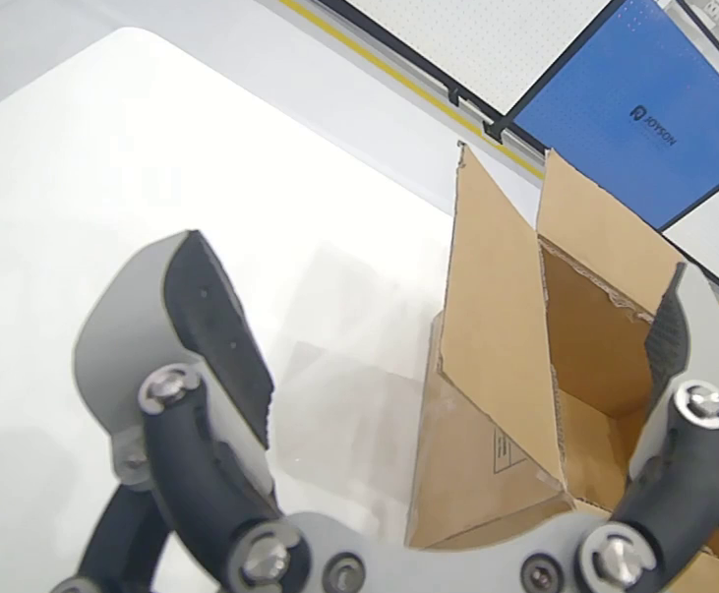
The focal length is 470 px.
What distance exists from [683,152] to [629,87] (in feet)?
1.994

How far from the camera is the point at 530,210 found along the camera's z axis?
2.242m

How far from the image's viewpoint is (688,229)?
286.1cm

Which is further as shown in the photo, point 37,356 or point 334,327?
point 334,327

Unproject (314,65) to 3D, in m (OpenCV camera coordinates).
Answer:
(-0.191, -0.943, 1.879)

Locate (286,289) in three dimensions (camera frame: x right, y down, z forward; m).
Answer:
(-0.064, -0.007, 0.444)

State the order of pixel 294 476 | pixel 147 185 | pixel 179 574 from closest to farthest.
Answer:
pixel 179 574, pixel 294 476, pixel 147 185

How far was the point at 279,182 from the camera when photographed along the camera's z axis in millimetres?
510

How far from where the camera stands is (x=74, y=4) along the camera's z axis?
1359 millimetres

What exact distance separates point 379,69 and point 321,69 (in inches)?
16.49

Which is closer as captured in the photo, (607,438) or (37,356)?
(37,356)

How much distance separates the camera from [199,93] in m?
0.516

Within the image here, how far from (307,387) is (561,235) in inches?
10.81

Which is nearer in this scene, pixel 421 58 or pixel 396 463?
pixel 396 463

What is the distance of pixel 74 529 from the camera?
28.6 centimetres

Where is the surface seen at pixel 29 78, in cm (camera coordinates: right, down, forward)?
(-77.8, -51.3, 116.0)

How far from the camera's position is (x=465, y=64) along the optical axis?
7.504 feet

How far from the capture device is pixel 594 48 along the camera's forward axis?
83.67 inches

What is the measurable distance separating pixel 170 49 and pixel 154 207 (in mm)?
233

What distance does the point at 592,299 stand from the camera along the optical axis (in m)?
0.464

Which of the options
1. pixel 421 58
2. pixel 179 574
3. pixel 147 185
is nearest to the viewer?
pixel 179 574

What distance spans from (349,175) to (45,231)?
0.320 meters

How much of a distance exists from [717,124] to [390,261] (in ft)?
9.293
